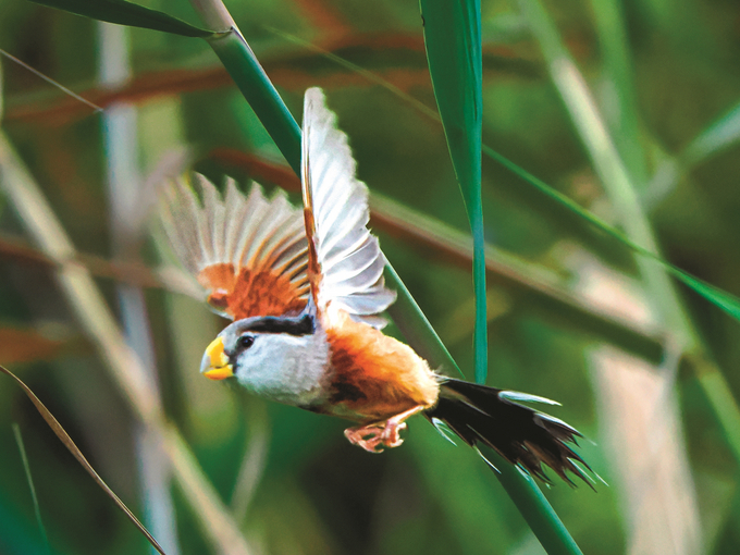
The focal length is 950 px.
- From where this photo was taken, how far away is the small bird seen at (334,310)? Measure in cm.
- 33.8 cm
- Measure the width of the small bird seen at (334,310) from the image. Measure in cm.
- 6.5 cm
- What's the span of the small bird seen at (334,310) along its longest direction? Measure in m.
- 0.180 m
